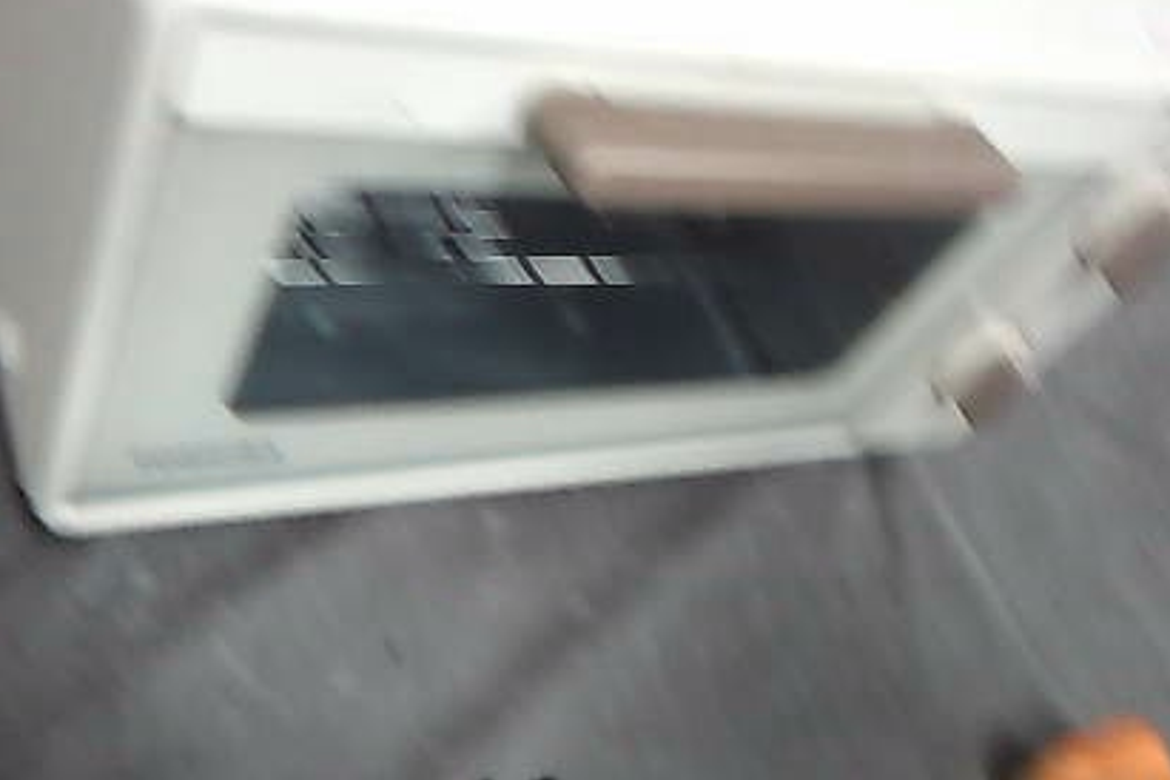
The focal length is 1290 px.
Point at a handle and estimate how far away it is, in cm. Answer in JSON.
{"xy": [622, 155], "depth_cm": 26.6}
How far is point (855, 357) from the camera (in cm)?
45.2
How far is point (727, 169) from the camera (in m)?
0.278
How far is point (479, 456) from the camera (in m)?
0.411
